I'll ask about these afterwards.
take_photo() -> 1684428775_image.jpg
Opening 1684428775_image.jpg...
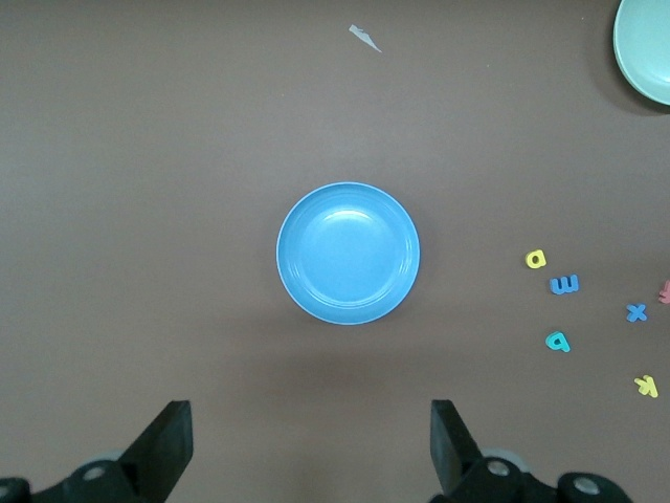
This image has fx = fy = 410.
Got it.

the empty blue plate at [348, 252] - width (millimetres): 199
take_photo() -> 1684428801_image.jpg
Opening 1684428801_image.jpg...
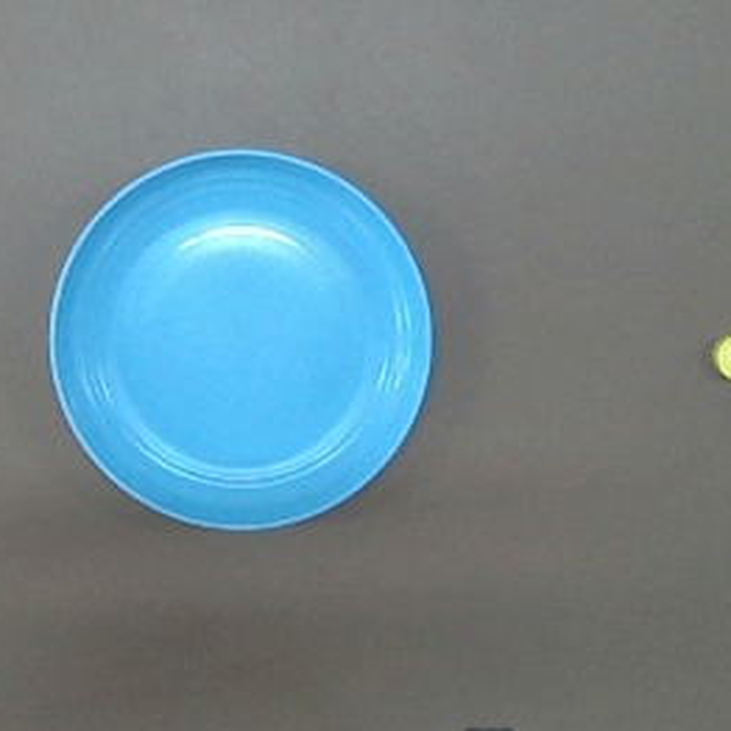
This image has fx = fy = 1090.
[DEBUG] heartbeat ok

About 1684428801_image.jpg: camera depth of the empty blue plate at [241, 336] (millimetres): 578
